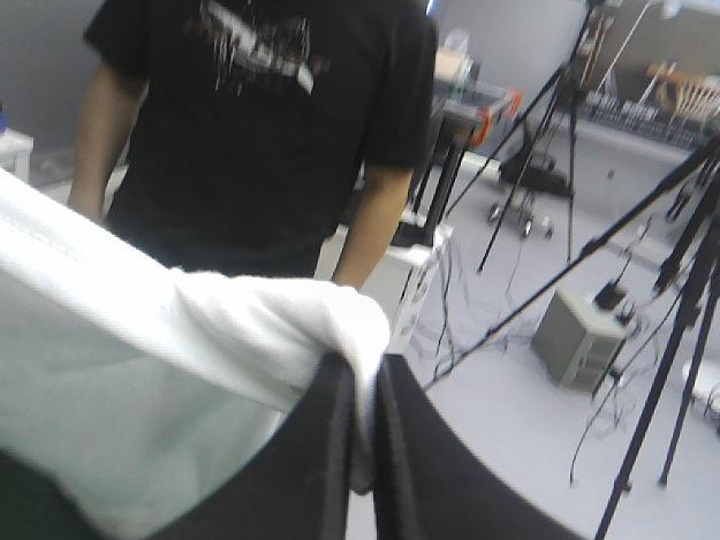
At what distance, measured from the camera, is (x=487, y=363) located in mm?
2156

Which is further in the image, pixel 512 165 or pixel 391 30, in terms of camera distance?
pixel 512 165

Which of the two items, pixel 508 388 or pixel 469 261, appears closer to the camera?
pixel 508 388

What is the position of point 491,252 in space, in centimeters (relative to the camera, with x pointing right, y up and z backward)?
(70.0, 9.3, -304.0)

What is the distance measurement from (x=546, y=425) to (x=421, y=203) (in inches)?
34.32

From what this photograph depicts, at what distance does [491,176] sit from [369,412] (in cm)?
394.0

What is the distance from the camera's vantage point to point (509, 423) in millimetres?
1881

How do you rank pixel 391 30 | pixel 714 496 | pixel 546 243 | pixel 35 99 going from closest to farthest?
pixel 391 30, pixel 714 496, pixel 35 99, pixel 546 243

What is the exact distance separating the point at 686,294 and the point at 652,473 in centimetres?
91.7

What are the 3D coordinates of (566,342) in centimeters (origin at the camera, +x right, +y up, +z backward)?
(74.4, -26.1, -208.3)

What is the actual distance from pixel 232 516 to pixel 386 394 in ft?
0.13

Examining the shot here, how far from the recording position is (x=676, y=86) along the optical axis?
3508 mm

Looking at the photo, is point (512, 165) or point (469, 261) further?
point (512, 165)

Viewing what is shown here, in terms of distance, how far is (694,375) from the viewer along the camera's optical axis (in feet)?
5.25

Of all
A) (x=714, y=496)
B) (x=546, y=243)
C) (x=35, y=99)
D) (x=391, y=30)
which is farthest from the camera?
(x=546, y=243)

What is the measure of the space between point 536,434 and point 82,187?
1.53m

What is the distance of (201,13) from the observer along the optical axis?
0.71 m

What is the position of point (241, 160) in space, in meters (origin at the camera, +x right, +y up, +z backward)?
(-0.164, 0.152, -0.781)

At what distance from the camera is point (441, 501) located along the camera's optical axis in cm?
7.0

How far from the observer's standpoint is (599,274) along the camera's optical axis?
269.6 cm

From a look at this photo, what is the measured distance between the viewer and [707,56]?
134.06 inches

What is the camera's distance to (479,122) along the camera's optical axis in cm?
211.1

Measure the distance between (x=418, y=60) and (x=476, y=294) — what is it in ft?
6.34
